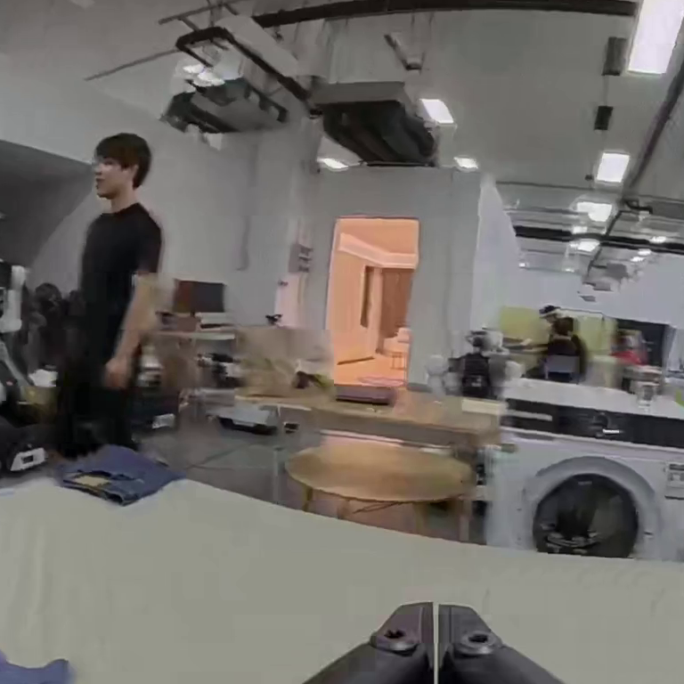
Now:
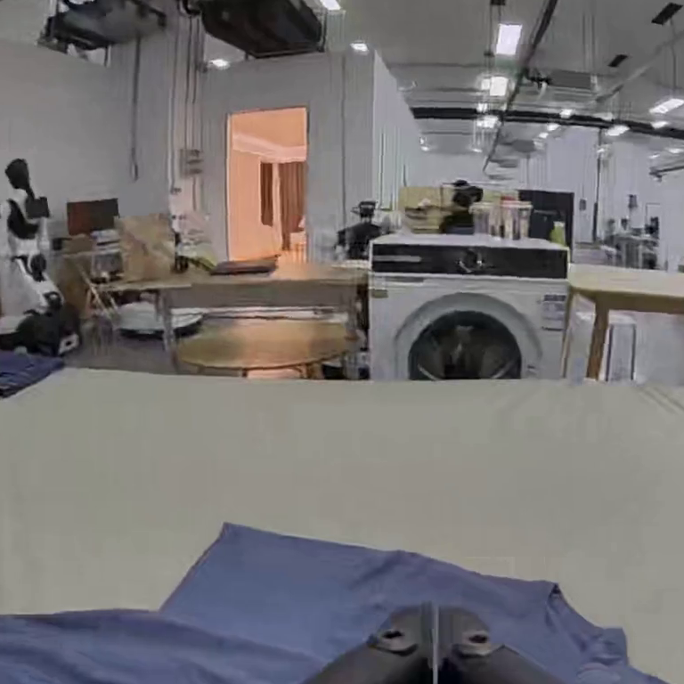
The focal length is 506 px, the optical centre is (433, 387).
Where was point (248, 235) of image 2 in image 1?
[347, 335]
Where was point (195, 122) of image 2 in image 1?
[306, 220]
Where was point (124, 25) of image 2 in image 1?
[246, 115]
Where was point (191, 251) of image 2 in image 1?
[310, 367]
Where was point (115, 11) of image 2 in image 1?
[239, 100]
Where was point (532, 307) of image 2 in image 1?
[656, 475]
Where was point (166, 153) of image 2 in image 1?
[276, 246]
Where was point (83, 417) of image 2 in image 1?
[210, 553]
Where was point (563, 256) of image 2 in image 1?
out of view
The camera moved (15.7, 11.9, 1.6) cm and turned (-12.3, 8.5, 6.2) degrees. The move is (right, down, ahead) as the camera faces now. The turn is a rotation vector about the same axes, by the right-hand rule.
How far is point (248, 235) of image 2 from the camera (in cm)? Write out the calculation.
Match in image 1: (347, 335)
Lens distortion: too large to triangulate
Estimated depth ~ 670.3 cm
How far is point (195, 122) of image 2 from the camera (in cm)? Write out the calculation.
Match in image 1: (306, 220)
Lens distortion: too large to triangulate
Estimated depth ~ 551.2 cm
